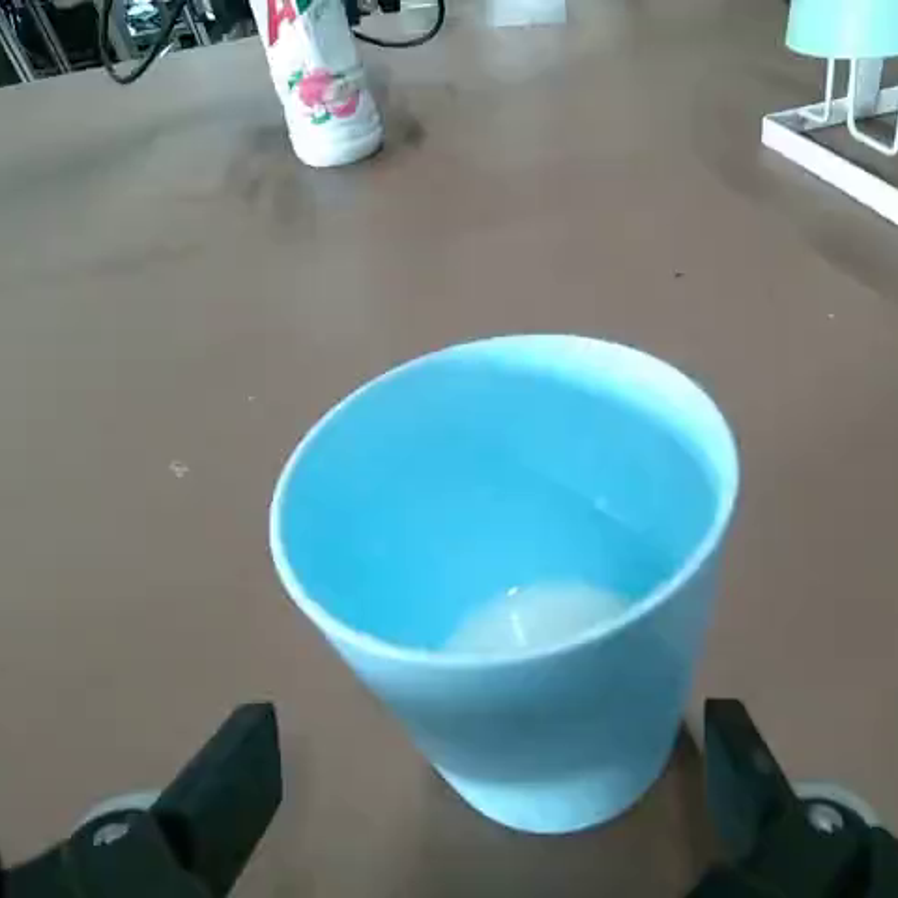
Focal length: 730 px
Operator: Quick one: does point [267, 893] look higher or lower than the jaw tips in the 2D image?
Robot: In the 2D image, point [267, 893] appears lower than the jaw tips.
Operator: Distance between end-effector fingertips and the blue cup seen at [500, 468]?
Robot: Estimated at 5.1 centimeters.
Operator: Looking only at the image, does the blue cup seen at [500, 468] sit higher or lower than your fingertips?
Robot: In the image, the blue cup seen at [500, 468] appears higher than the fingertips.
